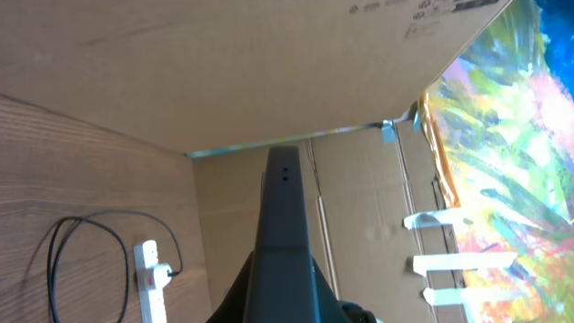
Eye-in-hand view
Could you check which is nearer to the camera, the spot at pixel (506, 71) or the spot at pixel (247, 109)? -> spot at pixel (247, 109)
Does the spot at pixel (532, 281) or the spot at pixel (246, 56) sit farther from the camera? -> spot at pixel (532, 281)
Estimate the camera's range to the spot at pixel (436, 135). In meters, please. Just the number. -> 1.020
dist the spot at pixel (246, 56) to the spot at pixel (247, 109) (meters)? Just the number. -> 0.227
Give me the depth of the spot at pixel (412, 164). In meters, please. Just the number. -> 1.014
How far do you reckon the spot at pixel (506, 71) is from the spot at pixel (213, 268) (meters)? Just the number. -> 1.247
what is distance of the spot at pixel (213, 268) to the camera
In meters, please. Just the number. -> 1.034
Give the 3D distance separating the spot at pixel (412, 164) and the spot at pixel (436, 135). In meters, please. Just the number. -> 0.132
